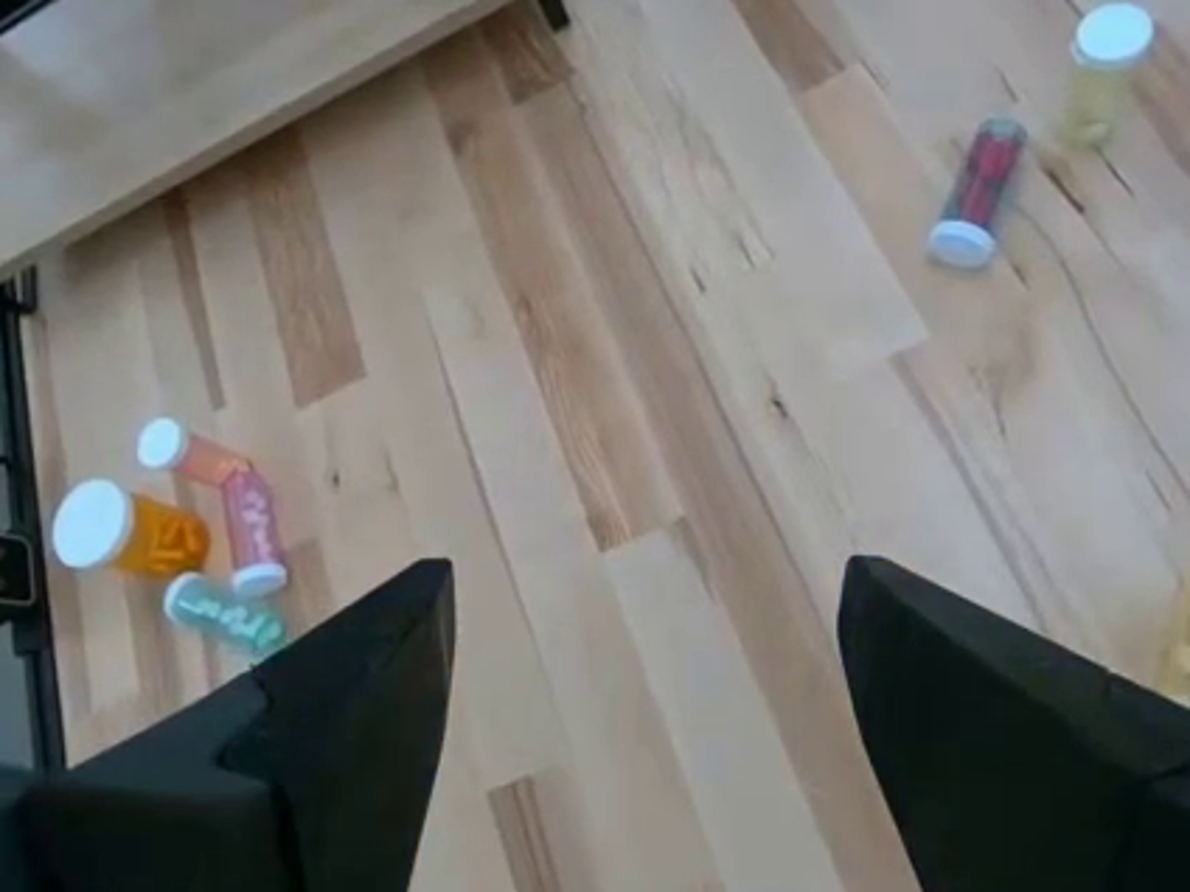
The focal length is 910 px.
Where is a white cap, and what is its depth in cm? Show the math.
Location: (91, 531)
Endpoints: (92, 481), (92, 568)
Size in pixels = 568 - 481 = 87 px
Physical size ≈ 4.4 cm
Distance = focal length × physical size / size in pixels = 910 × 4.4 / 87 = 46.0 cm
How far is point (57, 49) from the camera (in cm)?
60.9
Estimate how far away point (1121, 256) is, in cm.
38.5
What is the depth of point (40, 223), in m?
0.560
